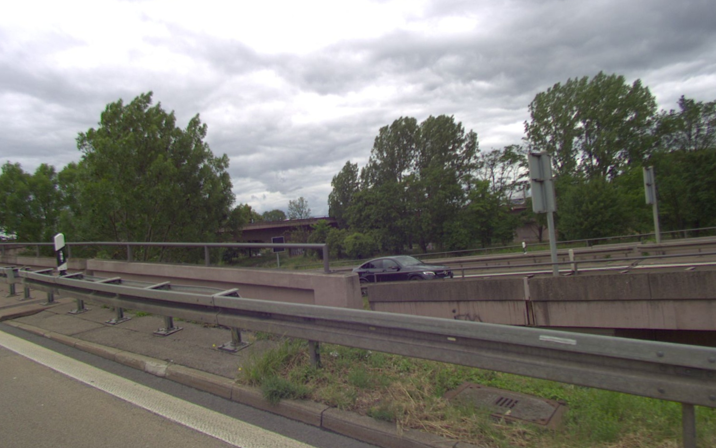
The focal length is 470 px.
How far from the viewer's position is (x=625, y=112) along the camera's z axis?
201 ft

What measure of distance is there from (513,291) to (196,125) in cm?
1093

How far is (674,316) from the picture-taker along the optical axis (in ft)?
34.6

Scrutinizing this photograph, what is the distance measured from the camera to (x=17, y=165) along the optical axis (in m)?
27.0

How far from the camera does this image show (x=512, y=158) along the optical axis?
232 ft

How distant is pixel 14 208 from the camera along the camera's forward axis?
81.5 feet

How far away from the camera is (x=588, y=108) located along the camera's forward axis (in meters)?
62.4

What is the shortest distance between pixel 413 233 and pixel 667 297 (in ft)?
184

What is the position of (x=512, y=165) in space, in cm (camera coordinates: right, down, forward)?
(2355, -876, 7442)

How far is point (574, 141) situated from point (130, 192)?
200 ft

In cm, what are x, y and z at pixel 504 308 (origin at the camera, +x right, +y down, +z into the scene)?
(386, 217, 1293)

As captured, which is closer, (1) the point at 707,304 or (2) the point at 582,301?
(1) the point at 707,304

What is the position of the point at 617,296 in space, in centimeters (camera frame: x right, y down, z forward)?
(578, 157, 1114)

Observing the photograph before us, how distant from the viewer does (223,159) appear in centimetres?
1574

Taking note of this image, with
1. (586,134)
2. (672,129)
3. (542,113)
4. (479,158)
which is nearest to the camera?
(672,129)

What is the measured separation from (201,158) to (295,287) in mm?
19948

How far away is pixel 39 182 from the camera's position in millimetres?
26183

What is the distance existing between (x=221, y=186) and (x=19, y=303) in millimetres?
8178

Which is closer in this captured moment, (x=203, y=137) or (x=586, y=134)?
(x=203, y=137)

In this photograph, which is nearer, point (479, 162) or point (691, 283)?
point (691, 283)

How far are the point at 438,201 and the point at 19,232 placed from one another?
46945 millimetres

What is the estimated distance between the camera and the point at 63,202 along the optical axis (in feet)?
99.4

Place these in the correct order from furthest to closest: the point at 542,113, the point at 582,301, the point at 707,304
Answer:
the point at 542,113, the point at 582,301, the point at 707,304
